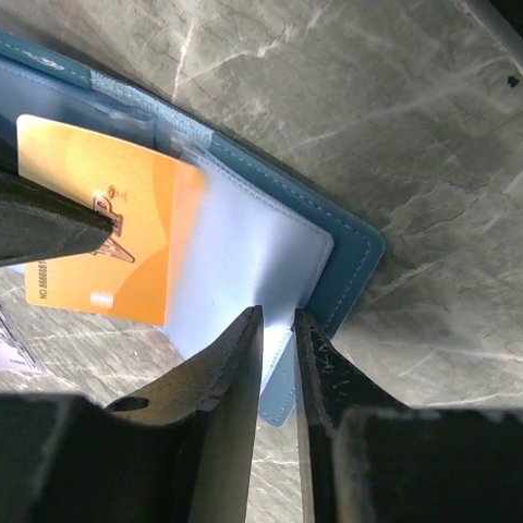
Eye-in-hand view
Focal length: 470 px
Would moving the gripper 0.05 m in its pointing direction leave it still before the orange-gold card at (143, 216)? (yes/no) No.
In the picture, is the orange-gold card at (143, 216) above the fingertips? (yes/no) Yes.
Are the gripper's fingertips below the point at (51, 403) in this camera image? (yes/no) No.
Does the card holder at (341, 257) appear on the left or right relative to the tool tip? The lateral correction needed for the card holder at (341, 257) is to the right.
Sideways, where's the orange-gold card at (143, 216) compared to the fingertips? The horizontal offset in the image from the tool tip to the orange-gold card at (143, 216) is 1.8 in to the left.
